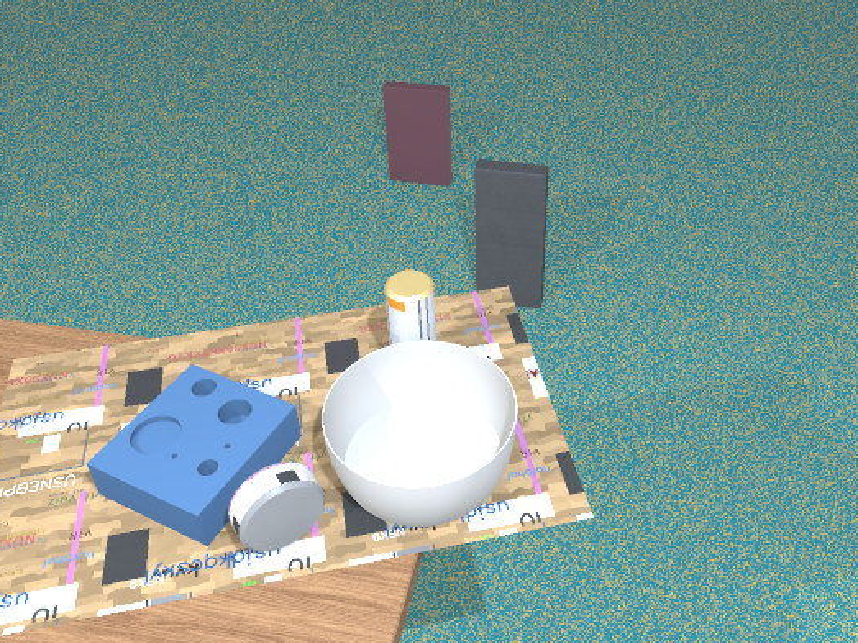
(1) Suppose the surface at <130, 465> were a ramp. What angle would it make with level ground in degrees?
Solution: ~0 degrees
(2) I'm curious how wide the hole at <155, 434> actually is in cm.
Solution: ~5.0 cm
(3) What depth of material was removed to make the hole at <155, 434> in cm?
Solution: ~0.8 cm
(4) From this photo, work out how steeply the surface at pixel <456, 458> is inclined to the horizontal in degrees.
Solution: ~0 degrees
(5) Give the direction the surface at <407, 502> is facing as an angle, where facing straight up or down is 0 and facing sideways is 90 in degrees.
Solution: ~85 degrees
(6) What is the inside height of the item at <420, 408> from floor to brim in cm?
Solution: ~7.7 cm
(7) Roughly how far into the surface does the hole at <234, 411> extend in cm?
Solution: ~2.5 cm
